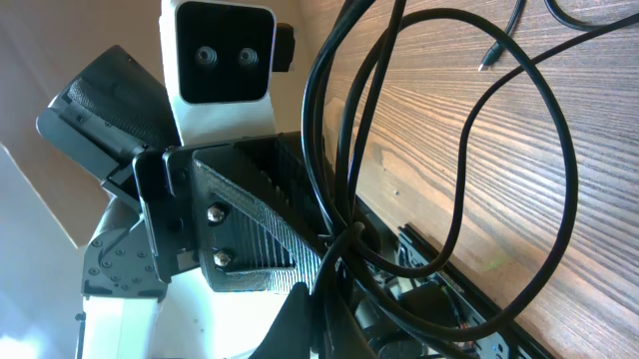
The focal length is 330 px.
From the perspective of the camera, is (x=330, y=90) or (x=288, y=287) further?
(x=330, y=90)

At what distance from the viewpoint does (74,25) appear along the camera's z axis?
0.656 m

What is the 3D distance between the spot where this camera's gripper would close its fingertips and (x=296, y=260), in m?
0.017

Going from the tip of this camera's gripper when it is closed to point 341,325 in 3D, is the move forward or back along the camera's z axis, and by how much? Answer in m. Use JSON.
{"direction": "back", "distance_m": 0.029}

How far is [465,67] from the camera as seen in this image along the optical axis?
29.7 cm

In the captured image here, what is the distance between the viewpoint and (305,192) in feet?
0.470

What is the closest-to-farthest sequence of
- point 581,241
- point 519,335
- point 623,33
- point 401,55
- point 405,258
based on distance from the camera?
1. point 623,33
2. point 581,241
3. point 519,335
4. point 401,55
5. point 405,258

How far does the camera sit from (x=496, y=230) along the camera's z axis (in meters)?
0.331

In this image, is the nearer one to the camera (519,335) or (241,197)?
(241,197)

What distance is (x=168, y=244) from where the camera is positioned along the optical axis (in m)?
0.150

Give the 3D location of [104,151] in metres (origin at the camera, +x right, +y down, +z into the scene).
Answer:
(-0.136, -0.018, 0.206)

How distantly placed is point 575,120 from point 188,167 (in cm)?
24.2

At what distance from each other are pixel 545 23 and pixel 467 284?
311mm

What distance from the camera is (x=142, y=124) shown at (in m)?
0.199

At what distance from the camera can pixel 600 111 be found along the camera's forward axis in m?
0.198

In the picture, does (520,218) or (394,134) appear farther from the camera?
(394,134)

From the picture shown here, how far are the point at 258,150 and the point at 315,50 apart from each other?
660 mm

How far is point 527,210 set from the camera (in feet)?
0.922

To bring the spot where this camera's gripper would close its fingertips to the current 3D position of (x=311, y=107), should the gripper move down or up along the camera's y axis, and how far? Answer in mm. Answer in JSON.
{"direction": "up", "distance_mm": 58}

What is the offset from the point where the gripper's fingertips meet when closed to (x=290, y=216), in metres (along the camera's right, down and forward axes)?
(-0.009, -0.022, 0.015)

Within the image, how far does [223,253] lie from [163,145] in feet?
0.346

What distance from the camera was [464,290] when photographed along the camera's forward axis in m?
0.400

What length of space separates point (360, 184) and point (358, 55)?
310 mm

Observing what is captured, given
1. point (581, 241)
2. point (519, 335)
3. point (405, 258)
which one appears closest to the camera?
point (581, 241)

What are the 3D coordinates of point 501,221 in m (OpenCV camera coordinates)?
(0.183, 0.043, 0.317)

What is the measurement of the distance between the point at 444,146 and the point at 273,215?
1.014ft

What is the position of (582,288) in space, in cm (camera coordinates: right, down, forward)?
(20.9, 8.6, 25.2)
